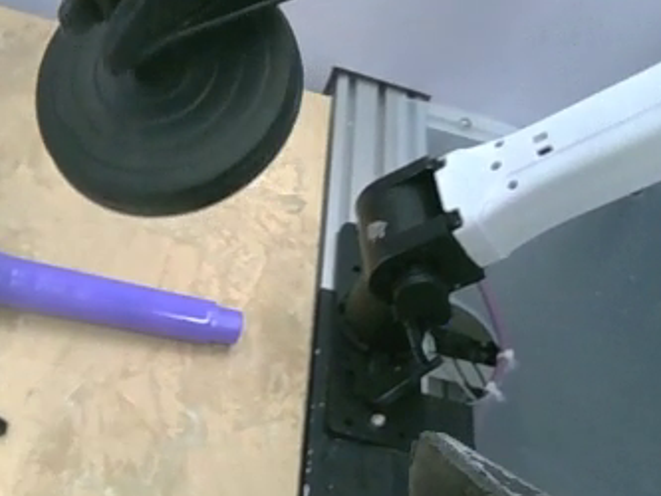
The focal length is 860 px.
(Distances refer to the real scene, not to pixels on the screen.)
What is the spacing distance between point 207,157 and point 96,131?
0.044 metres

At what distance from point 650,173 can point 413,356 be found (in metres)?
0.192

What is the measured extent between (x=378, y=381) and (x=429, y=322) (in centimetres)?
7.2

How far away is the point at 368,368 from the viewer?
633mm

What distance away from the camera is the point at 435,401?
64.6 cm

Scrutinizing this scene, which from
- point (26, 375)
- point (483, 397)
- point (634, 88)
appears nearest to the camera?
point (634, 88)

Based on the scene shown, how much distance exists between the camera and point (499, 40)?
83.4 centimetres

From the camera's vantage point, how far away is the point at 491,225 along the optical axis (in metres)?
0.540

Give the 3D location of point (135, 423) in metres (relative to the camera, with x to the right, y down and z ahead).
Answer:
(-0.132, 0.119, 0.560)

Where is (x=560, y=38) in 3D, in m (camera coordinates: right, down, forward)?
(0.204, -0.189, 0.831)

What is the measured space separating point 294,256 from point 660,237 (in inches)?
14.49

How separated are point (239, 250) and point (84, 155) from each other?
0.367 meters

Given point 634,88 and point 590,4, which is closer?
point 634,88

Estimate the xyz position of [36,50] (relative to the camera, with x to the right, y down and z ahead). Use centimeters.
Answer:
(-26.7, -17.9, 75.4)

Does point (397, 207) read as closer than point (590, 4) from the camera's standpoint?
Yes

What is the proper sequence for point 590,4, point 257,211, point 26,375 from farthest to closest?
point 590,4 > point 257,211 > point 26,375

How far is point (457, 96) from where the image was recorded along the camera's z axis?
2.891 feet

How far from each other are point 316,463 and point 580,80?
0.480m

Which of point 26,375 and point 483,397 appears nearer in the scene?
point 26,375

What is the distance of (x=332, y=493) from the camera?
1.881ft

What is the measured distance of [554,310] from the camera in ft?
2.459

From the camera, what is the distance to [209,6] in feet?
0.993

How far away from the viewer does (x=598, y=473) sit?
65.7 cm
